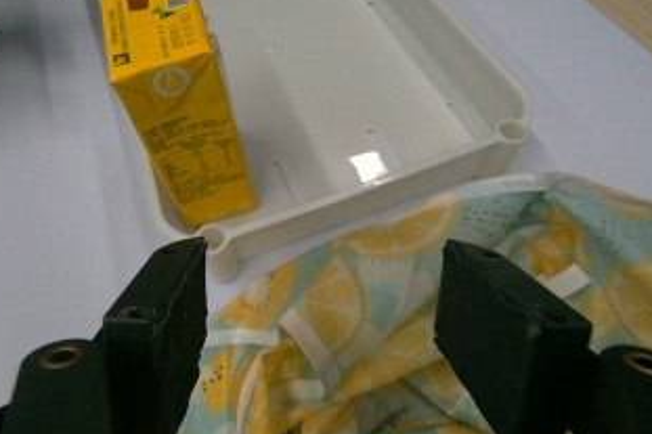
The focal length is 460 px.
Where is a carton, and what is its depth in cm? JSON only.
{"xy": [177, 112], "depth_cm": 19.1}
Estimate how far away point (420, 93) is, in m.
0.293
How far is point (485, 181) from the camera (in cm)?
17.7
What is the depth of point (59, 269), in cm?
25.8
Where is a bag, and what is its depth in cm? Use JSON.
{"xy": [359, 300], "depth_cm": 16.3}
